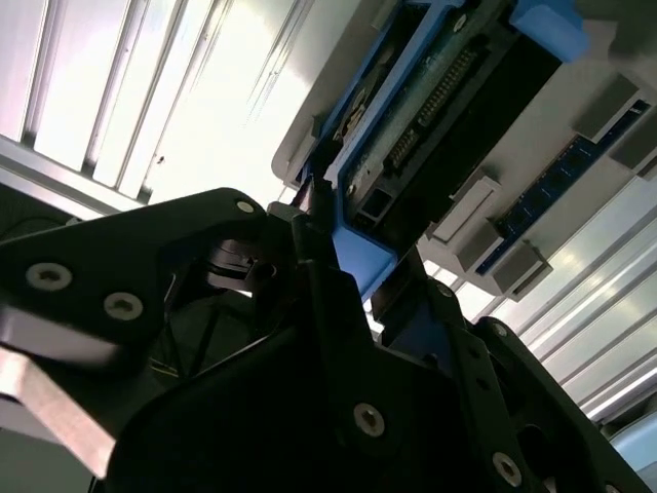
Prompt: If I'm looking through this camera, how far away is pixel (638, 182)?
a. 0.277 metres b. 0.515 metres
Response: a.

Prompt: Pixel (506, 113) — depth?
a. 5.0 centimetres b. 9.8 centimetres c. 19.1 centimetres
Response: b.

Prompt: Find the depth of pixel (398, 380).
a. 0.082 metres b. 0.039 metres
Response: a.

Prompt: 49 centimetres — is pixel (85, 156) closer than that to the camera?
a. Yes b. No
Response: a.

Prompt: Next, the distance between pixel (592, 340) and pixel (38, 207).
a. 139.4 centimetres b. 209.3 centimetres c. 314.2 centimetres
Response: a.

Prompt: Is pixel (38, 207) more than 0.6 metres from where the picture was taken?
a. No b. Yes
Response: b.

